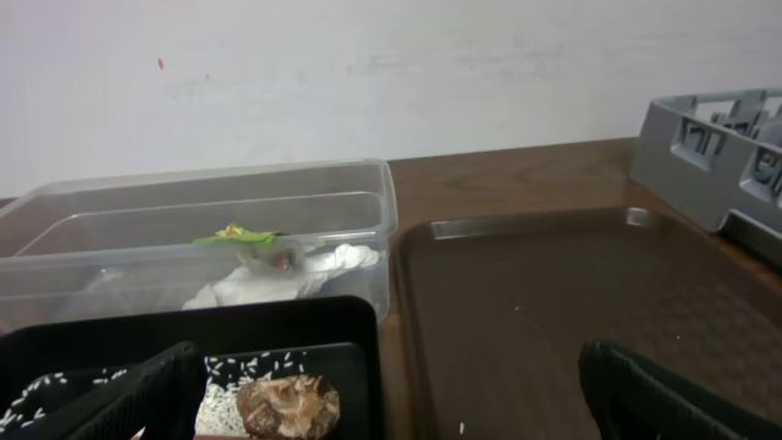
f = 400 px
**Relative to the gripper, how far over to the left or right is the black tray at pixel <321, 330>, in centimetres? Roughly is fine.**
left: 5 cm

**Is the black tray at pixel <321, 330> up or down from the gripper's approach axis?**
down

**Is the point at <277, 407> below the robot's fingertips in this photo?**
yes

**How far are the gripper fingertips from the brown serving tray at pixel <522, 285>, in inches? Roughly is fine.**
11 in

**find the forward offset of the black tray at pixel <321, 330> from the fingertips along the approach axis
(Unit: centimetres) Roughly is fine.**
17 cm

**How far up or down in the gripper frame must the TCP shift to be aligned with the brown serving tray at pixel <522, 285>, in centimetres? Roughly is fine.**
down: 14 cm

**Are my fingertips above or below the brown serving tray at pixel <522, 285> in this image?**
below

